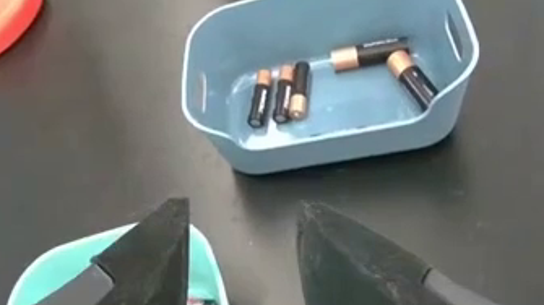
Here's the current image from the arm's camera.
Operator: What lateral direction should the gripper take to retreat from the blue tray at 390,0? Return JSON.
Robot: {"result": "left"}
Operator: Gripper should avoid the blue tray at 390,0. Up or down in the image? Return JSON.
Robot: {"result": "down"}
